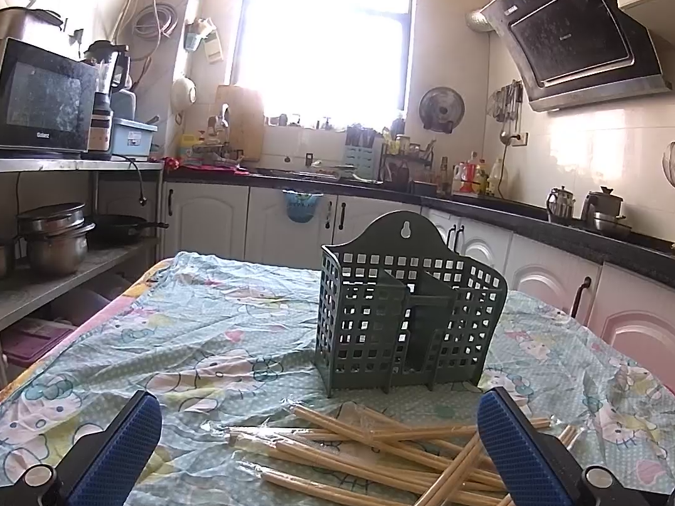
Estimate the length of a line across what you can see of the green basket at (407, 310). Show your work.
Physical size: about 17.6 cm
Edges: (402, 210), (415, 384)
Size in the image = sqrt((415 - 402)^2 + (384 - 210)^2) = 174 px
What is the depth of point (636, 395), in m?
0.356
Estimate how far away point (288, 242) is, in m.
1.815
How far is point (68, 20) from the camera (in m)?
1.060
